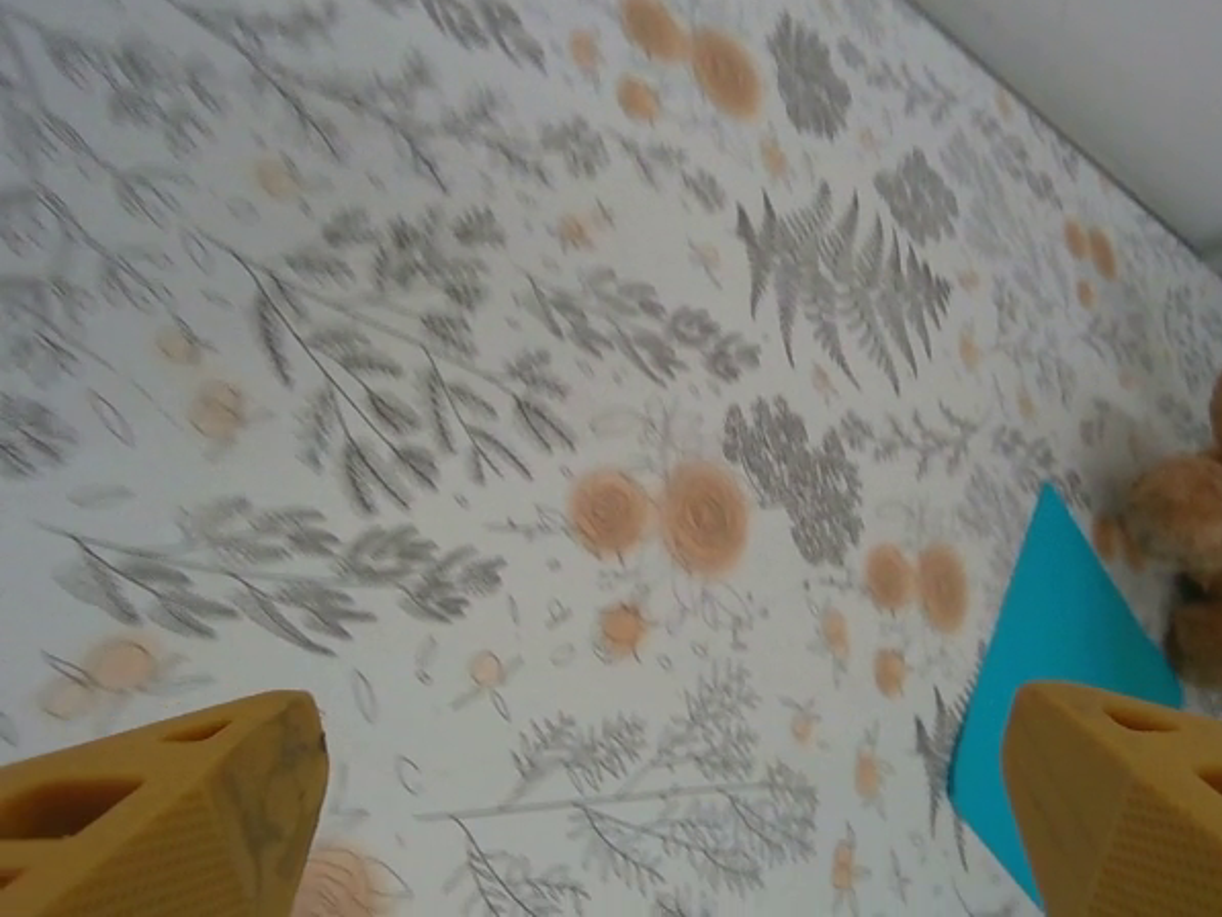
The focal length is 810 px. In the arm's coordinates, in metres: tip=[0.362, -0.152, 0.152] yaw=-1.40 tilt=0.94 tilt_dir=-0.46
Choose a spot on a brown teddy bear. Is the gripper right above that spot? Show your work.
Brown teddy bear: pixel (1220, 512)
Where the gripper would land: (313, 687)
Error right in the picture ~ 0.431 m
Error up in the picture ~ 0.072 m
Picture right, in the arm's axes = (cos(yaw), sin(yaw)) = (cos(-1.40), sin(-1.40)) = (0.170, -0.985)
Picture up, in the arm's axes = (-sin(yaw), cos(yaw)) = (0.985, 0.170)
Move = error right * picture right + error up * picture up = 0.431 * (0.170, -0.985) + 0.072 * (0.985, 0.170) = (0.144, -0.412) m
New position = tip + move = (0.362, -0.152) + (0.144, -0.412) = (0.506, -0.564) m
Length of the move = sqrt(0.144**2 + (-0.412)**2) = 0.436 m
Lined up (within 0.02 m)? 0.436 >= 0.02, so no
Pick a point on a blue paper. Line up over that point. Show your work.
Blue paper: pixel (1067, 629)
Where the gripper would land: (313, 687)
Error right in the picture ~ 0.393 m
Error up in the picture ~ 0.014 m
Picture right, in the arm's axes = (cos(yaw), sin(yaw)) = (cos(-1.40), sin(-1.40)) = (0.170, -0.985)
Picture up, in the arm's axes = (-sin(yaw), cos(yaw)) = (0.985, 0.170)
Move = error right * picture right + error up * picture up = 0.393 * (0.170, -0.985) + 0.014 * (0.985, 0.170) = (0.081, -0.385) m
New position = tip + move = (0.362, -0.152) + (0.081, -0.385) = (0.443, -0.537) m
Length of the move = sqrt(0.081**2 + (-0.385)**2) = 0.393 m
Lined up before the move (within 0.02 m)? 0.393 >= 0.02, so no
